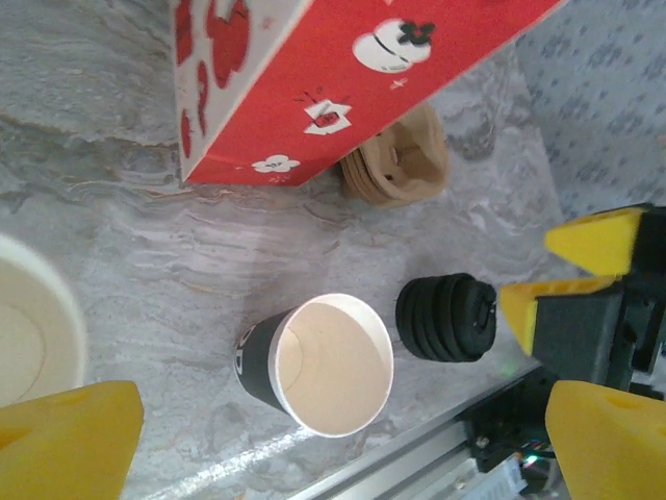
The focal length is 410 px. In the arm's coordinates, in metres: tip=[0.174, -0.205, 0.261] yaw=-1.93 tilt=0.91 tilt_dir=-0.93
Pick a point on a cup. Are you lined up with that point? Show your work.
Cup: at (331, 364)
Going straight down, the gripper lands at: (145, 379)
Offset right in the picture ≈ 0.129 m
Offset up in the picture ≈ 0.012 m
Picture right, in the arm's axes = (cos(yaw), sin(yaw)) = (cos(-1.93), sin(-1.93)) = (-0.352, -0.936)
Picture up, in the arm's axes = (-sin(yaw), cos(yaw)) = (0.936, -0.352)
Move = offset right × picture right + offset up × picture up = 0.129 × (-0.352, -0.936) + 0.012 × (0.936, -0.352) = (-0.034, -0.125) m
Target = tip + move = (0.174, -0.205) + (-0.034, -0.125) = (0.140, -0.330) m
Distance to move = √((-0.034)² + (-0.125)²) = 0.130 m
Lined up (within 0.02 m)? 0.130 ≥ 0.02, so no
